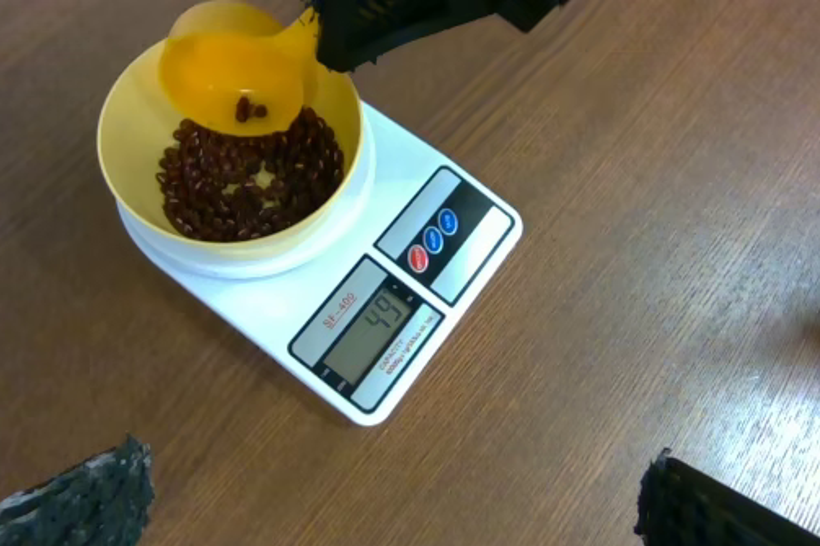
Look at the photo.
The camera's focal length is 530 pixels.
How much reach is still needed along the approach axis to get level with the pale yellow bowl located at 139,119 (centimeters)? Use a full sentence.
The forward distance from the fingertips along the approach axis to the pale yellow bowl located at 139,119 is 20.5 cm.
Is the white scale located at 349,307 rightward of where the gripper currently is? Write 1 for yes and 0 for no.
0
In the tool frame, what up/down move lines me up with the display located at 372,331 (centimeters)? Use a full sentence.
In gripper coordinates, the vertical correction needed to align with the display located at 372,331 is 7.0 cm down.
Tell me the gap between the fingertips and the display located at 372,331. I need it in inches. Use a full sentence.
The distance from the fingertips to the display located at 372,331 is 7.4 in.
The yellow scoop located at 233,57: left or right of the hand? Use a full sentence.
In this image, the yellow scoop located at 233,57 sits on the gripper's left.
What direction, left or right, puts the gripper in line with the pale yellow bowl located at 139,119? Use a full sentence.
The pale yellow bowl located at 139,119 is positioned to the gripper's left.
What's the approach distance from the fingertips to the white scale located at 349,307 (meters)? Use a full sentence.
The white scale located at 349,307 lies ahead of the gripper tips, along the gripper axis, by 0.181 m.
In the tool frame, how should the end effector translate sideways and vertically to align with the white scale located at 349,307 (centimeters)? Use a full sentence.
Aligning the claw with the white scale located at 349,307 in the tool frame takes 2.8 cm to the left and 5.9 cm down.
